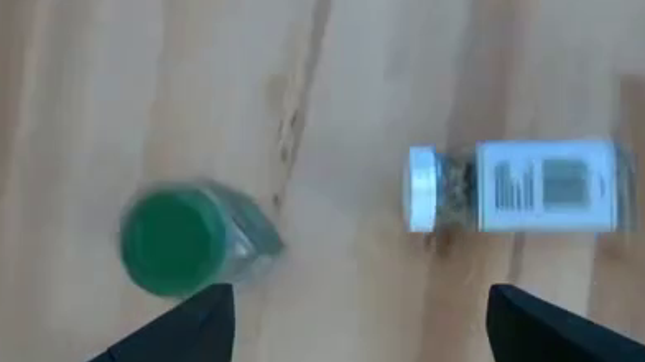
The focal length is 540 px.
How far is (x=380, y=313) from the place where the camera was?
0.977ft

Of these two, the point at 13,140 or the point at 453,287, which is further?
the point at 13,140

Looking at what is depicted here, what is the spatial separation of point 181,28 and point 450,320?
9.21 inches

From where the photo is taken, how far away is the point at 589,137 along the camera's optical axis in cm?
29.7

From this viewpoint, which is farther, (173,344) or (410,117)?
(410,117)

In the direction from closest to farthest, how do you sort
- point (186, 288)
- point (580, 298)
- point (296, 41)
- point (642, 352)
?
point (642, 352) < point (186, 288) < point (580, 298) < point (296, 41)

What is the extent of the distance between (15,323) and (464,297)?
27.3cm

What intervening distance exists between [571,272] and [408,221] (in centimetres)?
9.8

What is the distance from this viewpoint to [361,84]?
0.313 metres

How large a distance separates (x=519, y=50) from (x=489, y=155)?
0.084m

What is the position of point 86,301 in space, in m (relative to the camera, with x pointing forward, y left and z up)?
(0.318, 0.144, -0.074)

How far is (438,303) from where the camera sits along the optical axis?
29.5cm

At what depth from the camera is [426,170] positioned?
262mm

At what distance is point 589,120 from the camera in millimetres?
298

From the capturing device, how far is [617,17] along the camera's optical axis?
30.2 centimetres

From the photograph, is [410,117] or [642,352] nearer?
[642,352]

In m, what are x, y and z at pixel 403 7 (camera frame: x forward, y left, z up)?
(0.315, -0.047, 0.100)

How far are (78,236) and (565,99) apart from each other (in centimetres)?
29.7

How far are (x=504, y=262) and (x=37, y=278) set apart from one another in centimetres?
28.0

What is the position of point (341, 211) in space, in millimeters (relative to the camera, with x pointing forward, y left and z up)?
(306, -11, -18)

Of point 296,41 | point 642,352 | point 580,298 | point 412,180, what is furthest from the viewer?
point 296,41

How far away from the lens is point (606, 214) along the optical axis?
251 mm

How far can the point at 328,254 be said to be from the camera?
30.4cm
